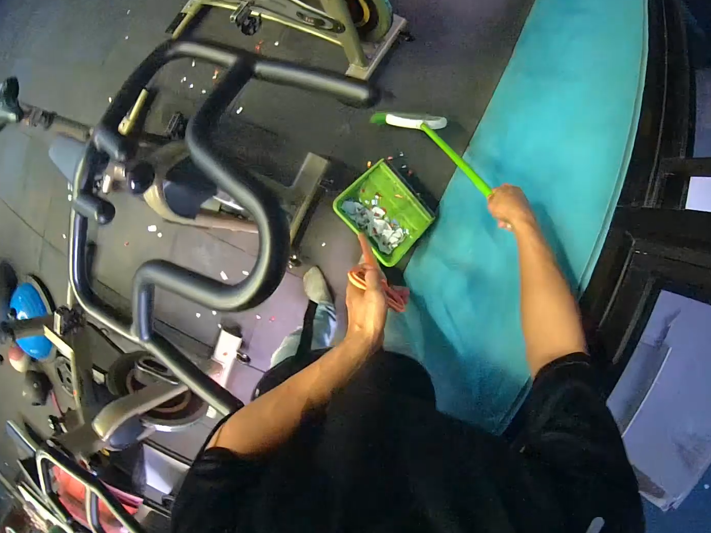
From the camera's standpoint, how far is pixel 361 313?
401 millimetres

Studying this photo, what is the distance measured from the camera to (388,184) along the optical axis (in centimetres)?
118.5

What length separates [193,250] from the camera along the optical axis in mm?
1299

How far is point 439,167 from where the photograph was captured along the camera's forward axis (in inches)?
50.97

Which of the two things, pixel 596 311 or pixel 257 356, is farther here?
pixel 257 356

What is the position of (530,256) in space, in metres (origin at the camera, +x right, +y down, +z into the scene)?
(0.251, -0.016, 0.406)

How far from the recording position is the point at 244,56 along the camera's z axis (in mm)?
342

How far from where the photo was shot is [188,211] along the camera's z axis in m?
0.67

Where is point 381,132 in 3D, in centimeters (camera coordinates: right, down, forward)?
(9.7, -54.8, 120.7)

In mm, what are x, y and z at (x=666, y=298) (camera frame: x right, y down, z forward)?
(1460, 141, 937)

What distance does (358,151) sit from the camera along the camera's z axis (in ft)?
4.01

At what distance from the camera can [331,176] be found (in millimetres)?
1213

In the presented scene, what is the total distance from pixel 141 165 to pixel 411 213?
98.2cm

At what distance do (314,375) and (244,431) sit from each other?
112 millimetres

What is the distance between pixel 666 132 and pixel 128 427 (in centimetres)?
155.9

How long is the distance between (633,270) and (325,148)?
113.0 cm

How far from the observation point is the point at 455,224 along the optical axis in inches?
39.98

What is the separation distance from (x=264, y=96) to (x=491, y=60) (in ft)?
3.43

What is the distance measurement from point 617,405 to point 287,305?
166.5cm
